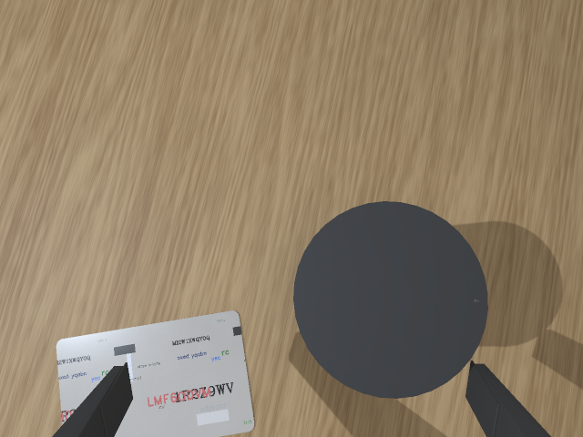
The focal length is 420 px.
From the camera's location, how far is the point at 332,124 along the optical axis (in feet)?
0.696

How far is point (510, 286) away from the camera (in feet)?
0.654

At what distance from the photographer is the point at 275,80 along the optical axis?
216 millimetres

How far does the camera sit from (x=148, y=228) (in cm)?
20.6

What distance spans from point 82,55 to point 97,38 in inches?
0.47

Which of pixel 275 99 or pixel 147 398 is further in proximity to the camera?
pixel 275 99

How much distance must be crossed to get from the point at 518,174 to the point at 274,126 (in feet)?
0.401

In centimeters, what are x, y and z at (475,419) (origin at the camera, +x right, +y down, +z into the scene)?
(8.3, 9.0, 19.1)

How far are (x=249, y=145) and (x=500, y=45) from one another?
13.8 cm

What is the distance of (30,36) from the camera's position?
22.1cm

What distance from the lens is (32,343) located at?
198mm

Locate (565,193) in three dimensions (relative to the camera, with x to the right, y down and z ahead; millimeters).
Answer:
(133, -12, 206)

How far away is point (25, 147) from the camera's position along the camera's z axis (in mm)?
213

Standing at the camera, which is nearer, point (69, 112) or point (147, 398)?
point (147, 398)

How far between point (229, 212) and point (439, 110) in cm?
11.7

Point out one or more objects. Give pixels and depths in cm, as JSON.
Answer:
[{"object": "card", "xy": [166, 376], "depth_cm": 19.5}, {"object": "cylinder", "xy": [391, 299], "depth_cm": 11.2}]

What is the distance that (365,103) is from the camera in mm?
214
